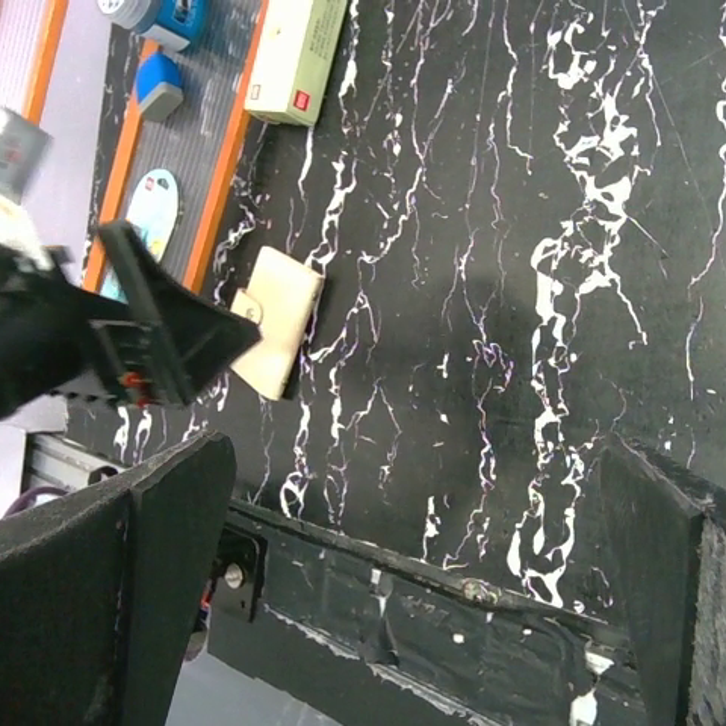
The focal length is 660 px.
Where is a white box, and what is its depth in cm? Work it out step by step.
Pixel: (286, 79)
Endpoints: (258, 49), (330, 66)
Size in the image = sqrt((330 - 258)^2 + (66 - 49)^2) = 74 px
Actual size ≈ 6.0 cm
Distance from the camera = focal length * actual size / size in the image = 660 * 6.0 / 74 = 53.5 cm
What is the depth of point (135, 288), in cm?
31.8
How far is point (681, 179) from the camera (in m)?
0.353
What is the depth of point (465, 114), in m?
0.438
